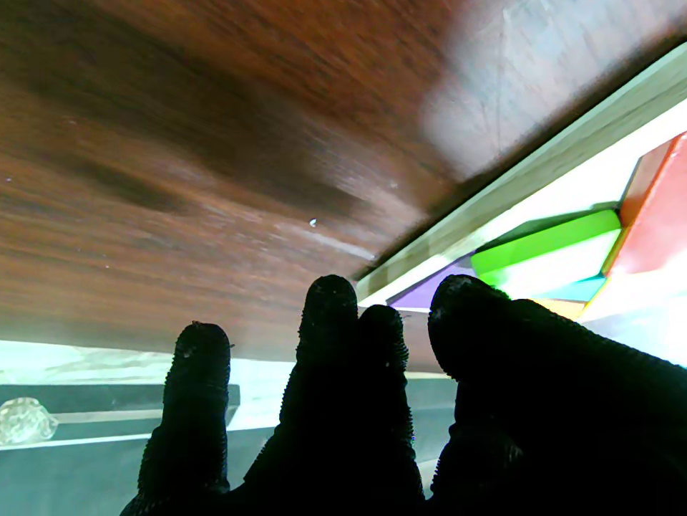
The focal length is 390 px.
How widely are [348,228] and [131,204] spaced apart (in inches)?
2.84

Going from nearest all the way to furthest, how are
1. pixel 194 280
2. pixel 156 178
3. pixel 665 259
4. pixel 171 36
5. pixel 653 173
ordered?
1. pixel 171 36
2. pixel 653 173
3. pixel 156 178
4. pixel 665 259
5. pixel 194 280

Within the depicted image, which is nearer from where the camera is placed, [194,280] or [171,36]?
[171,36]

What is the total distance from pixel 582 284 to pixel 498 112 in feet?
0.33

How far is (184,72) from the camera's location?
80 mm

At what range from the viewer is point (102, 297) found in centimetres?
22.4

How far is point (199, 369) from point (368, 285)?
3.52 inches

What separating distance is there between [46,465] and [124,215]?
0.33 metres

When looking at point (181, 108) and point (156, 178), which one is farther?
point (156, 178)

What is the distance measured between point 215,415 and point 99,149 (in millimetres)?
80

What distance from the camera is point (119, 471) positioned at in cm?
37.4

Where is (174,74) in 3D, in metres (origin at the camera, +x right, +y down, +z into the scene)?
(-0.034, -0.037, 0.081)

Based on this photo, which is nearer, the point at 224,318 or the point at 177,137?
the point at 177,137

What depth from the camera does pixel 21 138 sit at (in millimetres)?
99

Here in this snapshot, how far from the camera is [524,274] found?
0.453ft

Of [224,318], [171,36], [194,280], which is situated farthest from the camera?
[224,318]

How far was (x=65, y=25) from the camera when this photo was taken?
7.1 centimetres

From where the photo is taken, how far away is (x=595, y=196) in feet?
0.36

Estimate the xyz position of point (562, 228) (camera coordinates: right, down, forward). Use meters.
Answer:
(0.073, -0.010, 0.126)

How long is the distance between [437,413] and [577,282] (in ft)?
2.08

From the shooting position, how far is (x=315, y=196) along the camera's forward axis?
0.411 feet

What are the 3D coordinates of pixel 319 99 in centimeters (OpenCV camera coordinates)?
(-0.5, -3.5, 8.7)

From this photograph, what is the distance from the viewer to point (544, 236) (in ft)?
0.42
